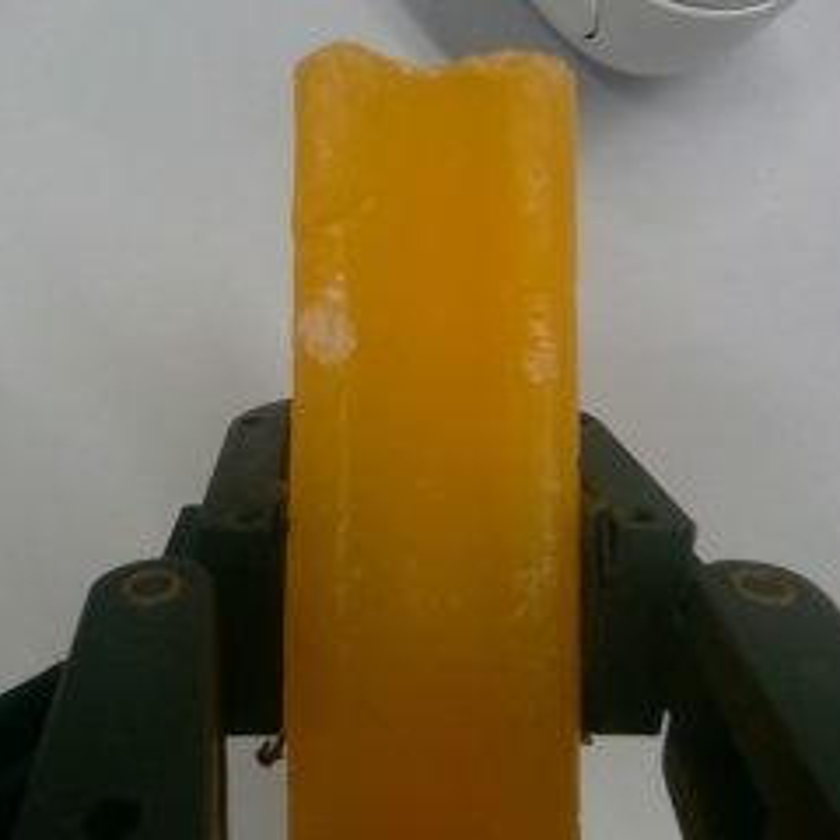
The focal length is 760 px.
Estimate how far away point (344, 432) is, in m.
0.077
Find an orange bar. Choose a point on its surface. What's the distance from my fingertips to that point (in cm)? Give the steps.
Where the fingertips would meet: at (405, 463), depth ≈ 11.2 cm
Orange bar: at (432, 600), depth ≈ 7.5 cm
Ahead = object depth − fingertip depth = 7.5 − 11.2 = -3.7 cm
Right of the fingertips ≈ 0.0 cm
Down from the fingertips ≈ 1.1 cm
Distance = √(ahead² + right² + down²) = √((-3.7)² + 0.0² + 1.1²) = 3.9 cm
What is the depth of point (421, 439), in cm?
7.6
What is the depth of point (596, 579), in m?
0.077
